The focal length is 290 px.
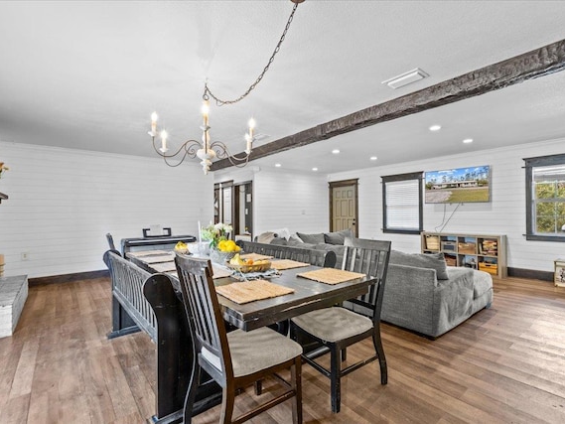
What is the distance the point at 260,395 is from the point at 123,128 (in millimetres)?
4053

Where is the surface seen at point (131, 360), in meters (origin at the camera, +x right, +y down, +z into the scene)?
(-1.31, 1.30, 2.61)

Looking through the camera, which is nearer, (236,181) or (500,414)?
(500,414)

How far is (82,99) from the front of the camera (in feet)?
10.9

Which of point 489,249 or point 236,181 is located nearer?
point 489,249

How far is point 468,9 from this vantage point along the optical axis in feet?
5.99

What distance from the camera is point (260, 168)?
25.4ft

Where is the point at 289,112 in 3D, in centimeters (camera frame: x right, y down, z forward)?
(9, -126, 373)

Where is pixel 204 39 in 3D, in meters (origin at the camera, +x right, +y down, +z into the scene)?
(-0.57, -1.26, 2.16)

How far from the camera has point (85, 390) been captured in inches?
86.4

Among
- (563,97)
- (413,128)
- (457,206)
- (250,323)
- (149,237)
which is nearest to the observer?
(250,323)

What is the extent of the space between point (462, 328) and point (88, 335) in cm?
398

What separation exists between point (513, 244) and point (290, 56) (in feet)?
18.6

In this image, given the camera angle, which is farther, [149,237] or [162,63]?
[149,237]

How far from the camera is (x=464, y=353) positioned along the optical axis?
2.57m

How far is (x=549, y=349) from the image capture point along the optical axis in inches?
103

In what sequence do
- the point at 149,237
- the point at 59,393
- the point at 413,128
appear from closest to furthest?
1. the point at 59,393
2. the point at 413,128
3. the point at 149,237

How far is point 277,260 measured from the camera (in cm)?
288

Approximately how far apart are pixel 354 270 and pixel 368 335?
1.86 ft

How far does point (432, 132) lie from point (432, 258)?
2.45m

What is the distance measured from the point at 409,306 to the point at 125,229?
5674mm

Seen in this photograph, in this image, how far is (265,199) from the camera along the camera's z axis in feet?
25.8

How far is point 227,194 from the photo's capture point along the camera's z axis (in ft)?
32.0
